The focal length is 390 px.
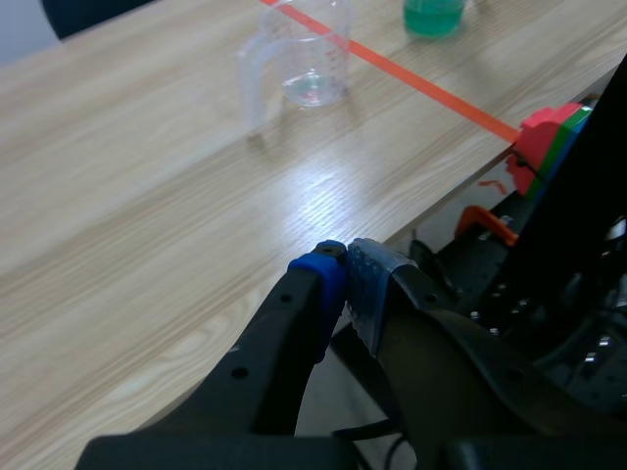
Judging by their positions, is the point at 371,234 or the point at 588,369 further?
the point at 588,369

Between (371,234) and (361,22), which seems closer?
(371,234)

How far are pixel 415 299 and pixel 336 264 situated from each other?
0.101ft

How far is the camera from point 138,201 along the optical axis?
1.244 ft

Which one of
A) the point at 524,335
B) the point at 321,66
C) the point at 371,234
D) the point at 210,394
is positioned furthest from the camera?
the point at 524,335

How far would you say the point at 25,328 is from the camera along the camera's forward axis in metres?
0.31

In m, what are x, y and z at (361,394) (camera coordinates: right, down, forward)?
(0.112, 0.371, 0.942)

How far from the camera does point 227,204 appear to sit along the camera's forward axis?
0.36 m

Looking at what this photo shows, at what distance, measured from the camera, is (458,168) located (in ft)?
1.18

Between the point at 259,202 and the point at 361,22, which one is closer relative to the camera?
the point at 259,202

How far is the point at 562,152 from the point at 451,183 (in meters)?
0.10

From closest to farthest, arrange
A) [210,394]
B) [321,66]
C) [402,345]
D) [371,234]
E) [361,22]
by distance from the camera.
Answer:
1. [210,394]
2. [402,345]
3. [371,234]
4. [321,66]
5. [361,22]

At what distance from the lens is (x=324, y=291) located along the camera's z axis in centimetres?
10.9

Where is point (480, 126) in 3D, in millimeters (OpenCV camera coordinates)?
(167, -119, 389)

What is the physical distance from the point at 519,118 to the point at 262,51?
0.27 m

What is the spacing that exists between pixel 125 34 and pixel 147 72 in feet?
0.41

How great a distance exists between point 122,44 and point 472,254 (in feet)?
1.95

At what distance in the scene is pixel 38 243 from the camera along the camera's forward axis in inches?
14.22

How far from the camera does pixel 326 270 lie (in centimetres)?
10.9

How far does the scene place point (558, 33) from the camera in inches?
18.25

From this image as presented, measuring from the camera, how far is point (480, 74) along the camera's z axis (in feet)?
1.43

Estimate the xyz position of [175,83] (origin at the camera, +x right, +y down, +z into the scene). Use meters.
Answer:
(-0.178, -0.203, 0.486)

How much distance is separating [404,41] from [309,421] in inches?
32.34
